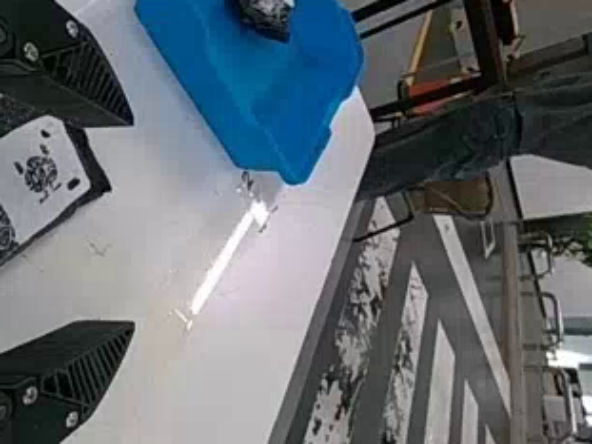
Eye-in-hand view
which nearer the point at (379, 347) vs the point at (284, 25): point at (284, 25)
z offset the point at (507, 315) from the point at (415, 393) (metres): 3.67
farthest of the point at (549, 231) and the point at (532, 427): point at (549, 231)
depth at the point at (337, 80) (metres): 0.56
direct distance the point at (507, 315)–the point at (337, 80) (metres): 7.08
